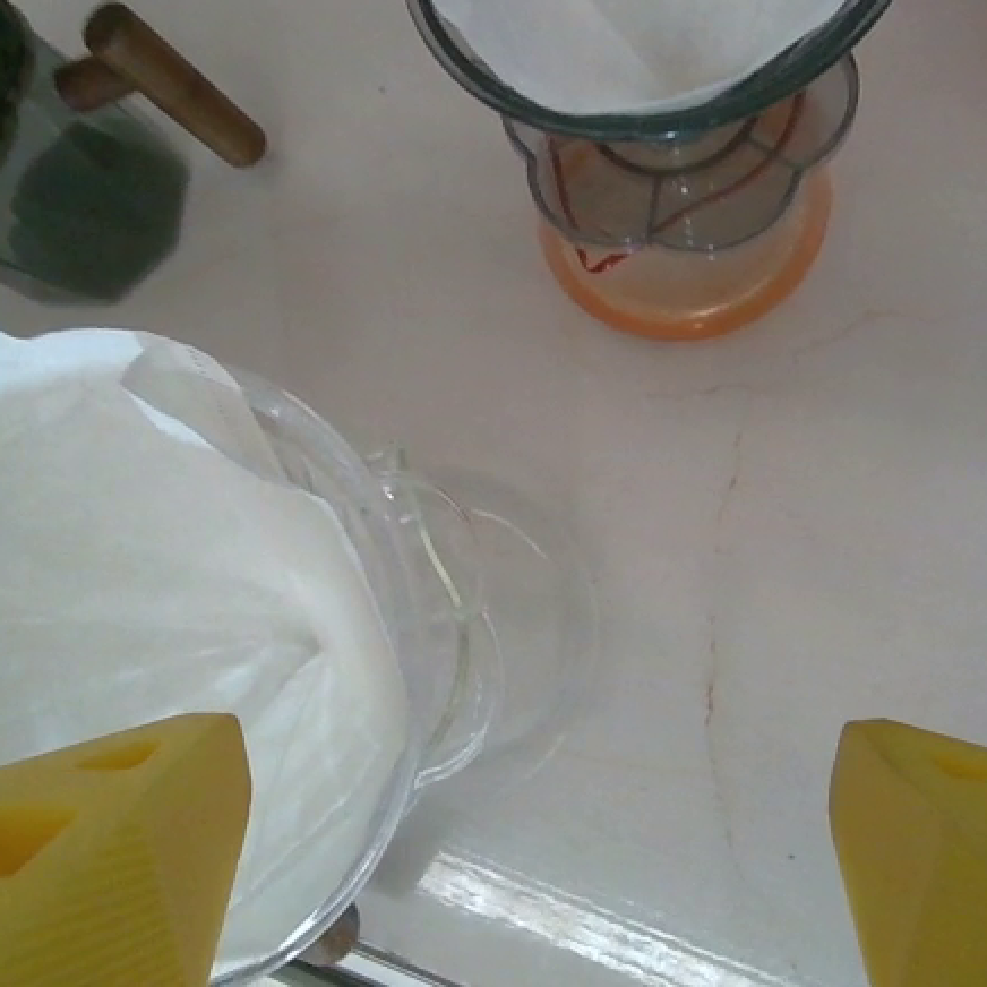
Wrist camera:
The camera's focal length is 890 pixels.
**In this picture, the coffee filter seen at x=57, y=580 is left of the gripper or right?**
Left, no doubt.

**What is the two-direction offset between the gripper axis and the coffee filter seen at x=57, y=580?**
You'd move 9.5 cm to the left and 3.1 cm down.

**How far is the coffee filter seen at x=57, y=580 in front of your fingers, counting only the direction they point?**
Around 7.5 cm to go.

